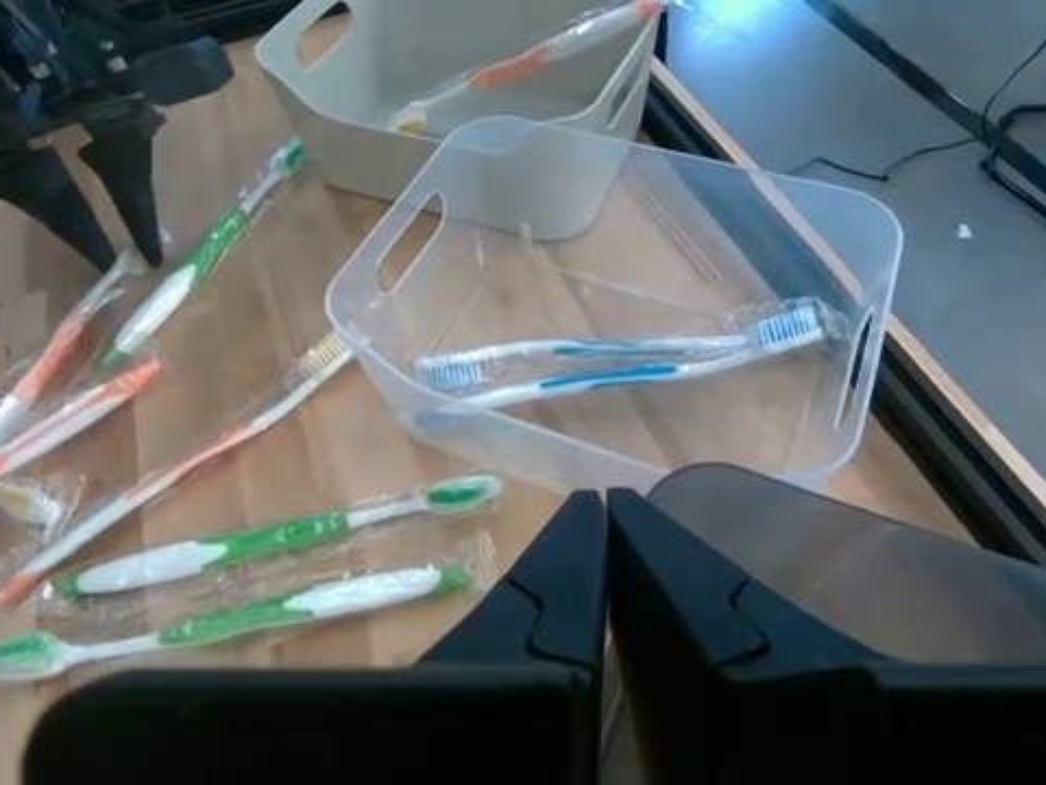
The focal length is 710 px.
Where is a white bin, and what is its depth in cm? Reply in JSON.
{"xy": [412, 42], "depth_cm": 46.0}
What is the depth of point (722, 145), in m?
0.412
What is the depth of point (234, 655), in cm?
26.6
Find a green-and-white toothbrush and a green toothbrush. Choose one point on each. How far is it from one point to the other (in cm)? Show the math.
Green-and-white toothbrush: at (179, 559), depth ~ 28.5 cm
Green toothbrush: at (162, 304), depth ~ 37.1 cm
Gap across the image ~ 12.6 cm
Depth gap = 37.1 - 28.5 = 8.6 cm
Distance = sqrt(gap across the image**2 + depth gap**2) = sqrt(12.6**2 + 8.6**2) = 15.3 cm
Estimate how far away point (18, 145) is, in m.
0.320
